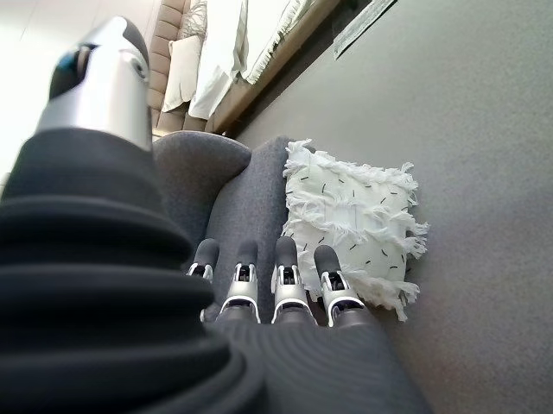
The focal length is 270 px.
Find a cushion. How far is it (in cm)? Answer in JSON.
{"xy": [350, 216], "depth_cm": 68.2}
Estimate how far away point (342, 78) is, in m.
1.254
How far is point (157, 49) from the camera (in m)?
2.605
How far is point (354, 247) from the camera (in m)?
0.664
